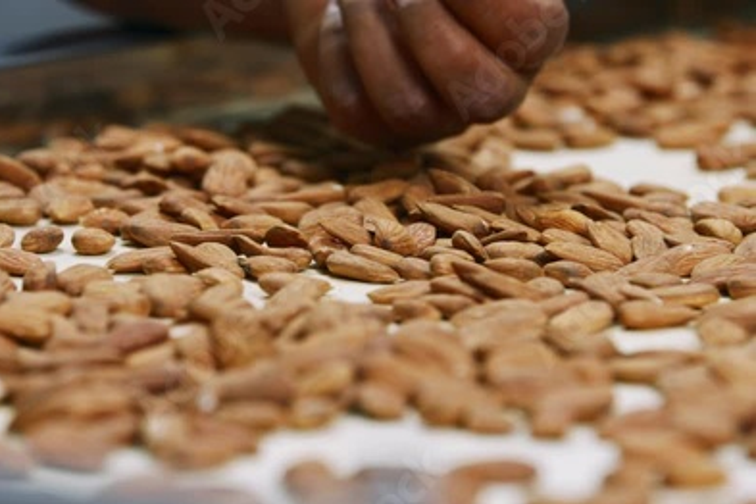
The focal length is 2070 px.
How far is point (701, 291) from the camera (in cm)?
57.7
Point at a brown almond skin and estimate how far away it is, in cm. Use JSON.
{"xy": [655, 316], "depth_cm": 56.1}
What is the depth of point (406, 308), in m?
0.559
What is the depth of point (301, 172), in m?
0.717
